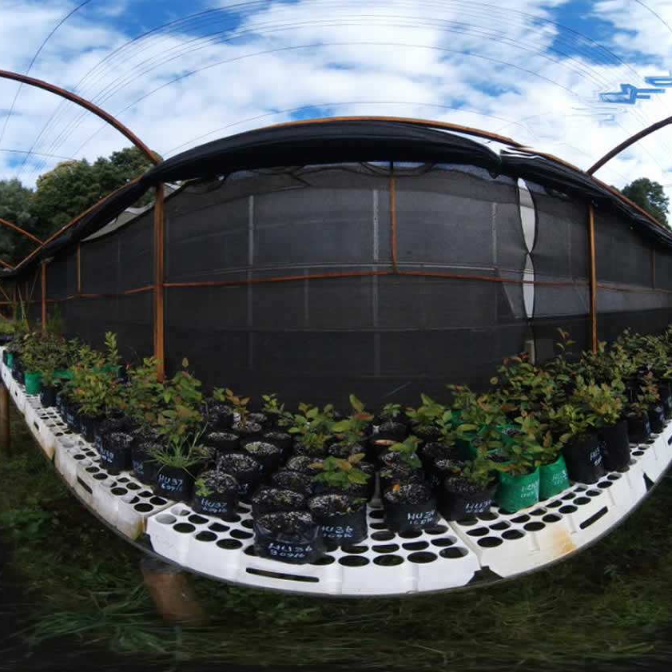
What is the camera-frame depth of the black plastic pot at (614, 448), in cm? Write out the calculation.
Edges: (617, 422), (622, 471)
Physical span across the view ≈ 33.4 cm
Apparent span = √((622 - 617)² + (471 - 422)²) = 49 px
Focal length ≈ 540 px
Depth = focal length · physical span / apparent span = 540 · 33.4 / 49 = 368.1 cm
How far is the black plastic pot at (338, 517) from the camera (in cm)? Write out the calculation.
Edges: (308, 508), (367, 508)
Physical span across the view ≈ 27.8 cm
Apparent span = 367 - 308 = 59 px
Depth = focal length · physical span / apparent span = 540 · 27.8 / 59 = 254.4 cm
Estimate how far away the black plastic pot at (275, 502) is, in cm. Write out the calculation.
Edges: (250, 504), (306, 496)
Physical span across the view ≈ 28.4 cm
Apparent span = √((306 - 250)² + (504 - 496)²) = 57 px
Depth = focal length · physical span / apparent span = 540 · 28.4 / 57 = 269.1 cm
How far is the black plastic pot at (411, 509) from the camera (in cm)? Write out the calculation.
Edges: (383, 509), (438, 509)
Physical span across the view ≈ 27.2 cm
Apparent span = 438 - 383 = 55 px
Depth = focal length · physical span / apparent span = 540 · 27.2 / 55 = 267.1 cm
